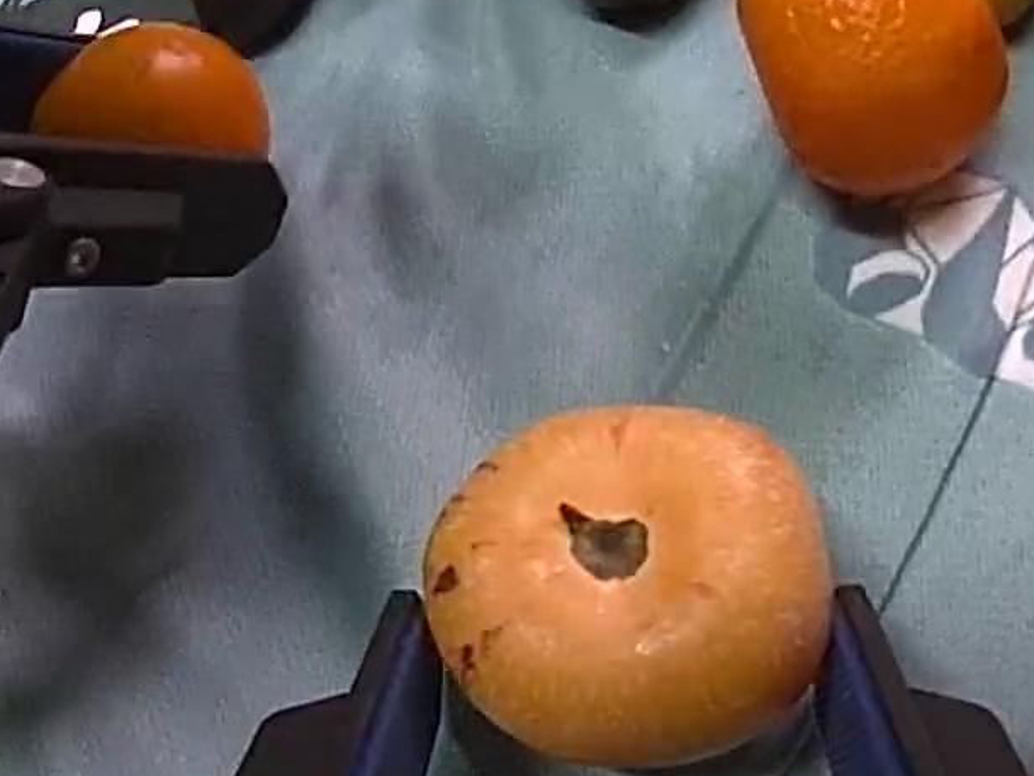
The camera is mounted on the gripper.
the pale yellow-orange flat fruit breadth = 4.5 cm
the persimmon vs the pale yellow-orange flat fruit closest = the pale yellow-orange flat fruit
